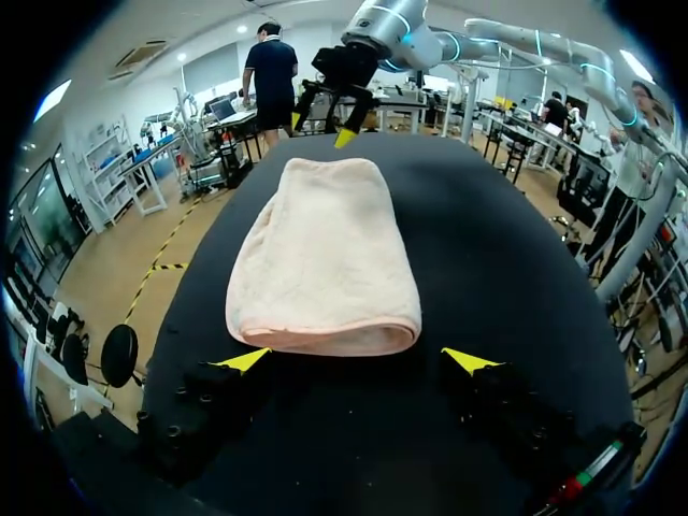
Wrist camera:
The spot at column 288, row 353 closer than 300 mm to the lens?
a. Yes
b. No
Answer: a. Yes
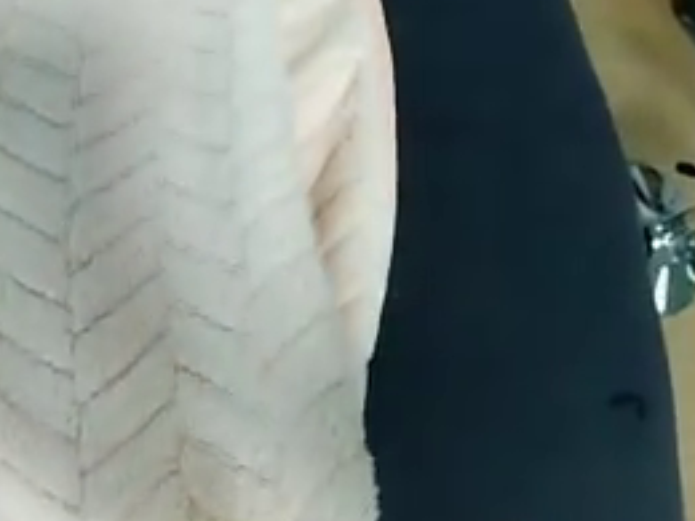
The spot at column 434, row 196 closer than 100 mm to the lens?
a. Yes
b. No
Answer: b. No
